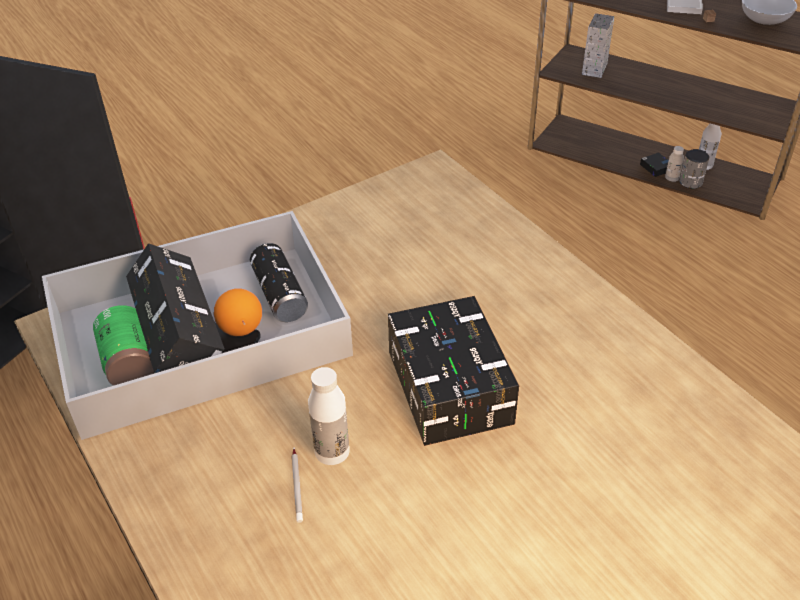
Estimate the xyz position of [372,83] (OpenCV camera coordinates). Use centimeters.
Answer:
(-10.6, -83.4, 350.2)

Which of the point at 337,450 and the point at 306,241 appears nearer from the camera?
the point at 337,450

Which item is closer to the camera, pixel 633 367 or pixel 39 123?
pixel 633 367

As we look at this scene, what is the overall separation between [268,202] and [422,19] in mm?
1377

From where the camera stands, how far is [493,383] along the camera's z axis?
3.762ft

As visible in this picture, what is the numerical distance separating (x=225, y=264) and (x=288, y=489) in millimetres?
438

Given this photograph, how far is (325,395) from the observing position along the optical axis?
3.532ft

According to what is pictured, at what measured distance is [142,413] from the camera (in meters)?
1.20

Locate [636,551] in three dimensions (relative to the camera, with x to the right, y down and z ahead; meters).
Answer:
(0.275, 0.293, 1.059)

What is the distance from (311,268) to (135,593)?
99.6cm

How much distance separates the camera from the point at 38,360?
1298 mm

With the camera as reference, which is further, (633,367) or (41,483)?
(41,483)

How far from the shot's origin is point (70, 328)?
1.34 meters

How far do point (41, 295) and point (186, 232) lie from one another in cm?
53.0

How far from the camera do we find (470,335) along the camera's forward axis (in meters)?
1.21

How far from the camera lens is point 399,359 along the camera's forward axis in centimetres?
122.5

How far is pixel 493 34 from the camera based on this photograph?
3.77m
